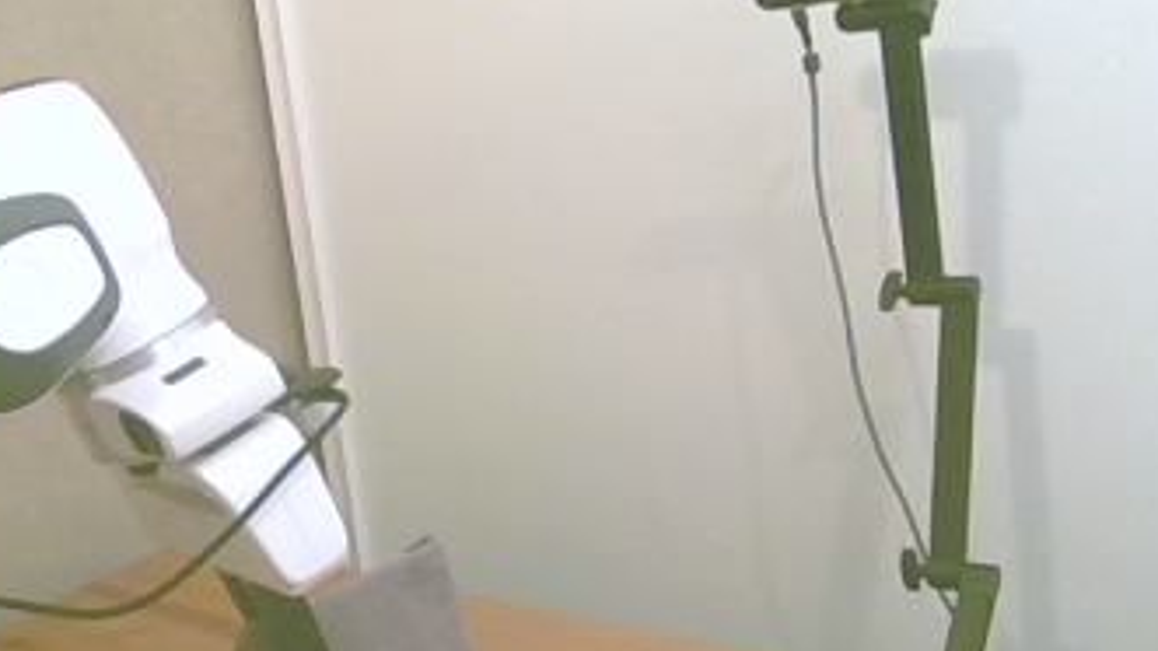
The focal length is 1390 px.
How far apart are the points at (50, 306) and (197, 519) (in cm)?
15.4
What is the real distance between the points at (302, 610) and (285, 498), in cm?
11.8
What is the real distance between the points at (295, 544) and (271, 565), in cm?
1.4
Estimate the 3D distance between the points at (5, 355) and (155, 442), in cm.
8.5
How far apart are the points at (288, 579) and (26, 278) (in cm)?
17.5
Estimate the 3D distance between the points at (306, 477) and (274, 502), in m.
0.019
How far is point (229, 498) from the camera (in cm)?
61.1
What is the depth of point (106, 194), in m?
0.631
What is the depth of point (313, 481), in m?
0.626
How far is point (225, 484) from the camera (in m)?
0.611
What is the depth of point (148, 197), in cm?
65.2
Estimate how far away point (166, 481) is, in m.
0.711
